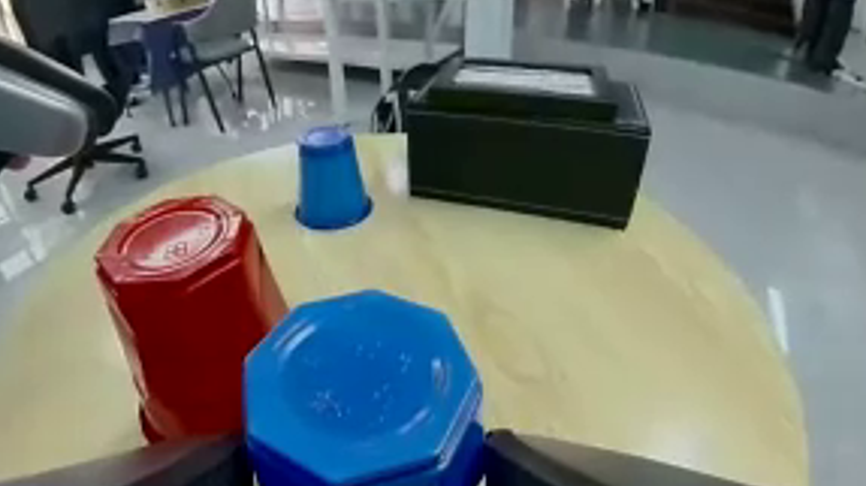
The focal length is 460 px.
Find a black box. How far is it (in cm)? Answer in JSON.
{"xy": [529, 137], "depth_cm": 36.5}
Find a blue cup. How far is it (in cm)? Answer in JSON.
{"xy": [336, 203], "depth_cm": 40.1}
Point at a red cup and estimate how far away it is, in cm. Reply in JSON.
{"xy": [188, 282], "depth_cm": 12.2}
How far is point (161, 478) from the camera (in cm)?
6.7
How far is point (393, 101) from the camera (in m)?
1.824
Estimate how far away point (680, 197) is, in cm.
169.9
